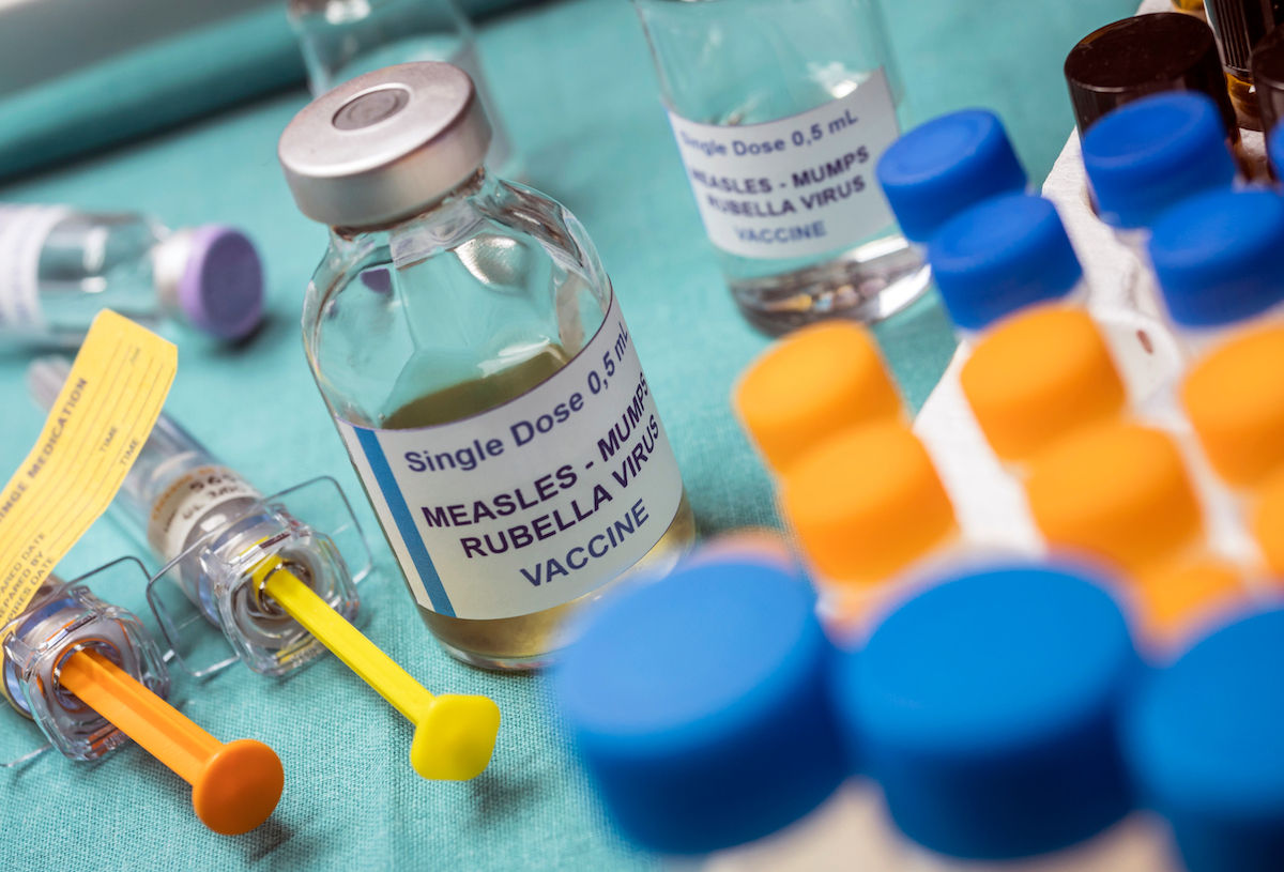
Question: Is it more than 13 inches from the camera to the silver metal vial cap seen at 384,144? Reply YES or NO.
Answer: NO

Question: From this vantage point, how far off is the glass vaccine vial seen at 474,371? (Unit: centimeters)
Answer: about 19.1 centimeters

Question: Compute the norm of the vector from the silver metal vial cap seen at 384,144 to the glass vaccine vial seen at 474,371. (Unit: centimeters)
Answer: about 2.9 centimeters

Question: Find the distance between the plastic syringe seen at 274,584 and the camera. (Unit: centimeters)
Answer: about 20.4 centimeters

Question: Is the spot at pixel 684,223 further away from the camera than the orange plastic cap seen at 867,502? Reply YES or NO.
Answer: YES

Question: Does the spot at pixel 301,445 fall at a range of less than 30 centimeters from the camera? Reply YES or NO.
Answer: YES

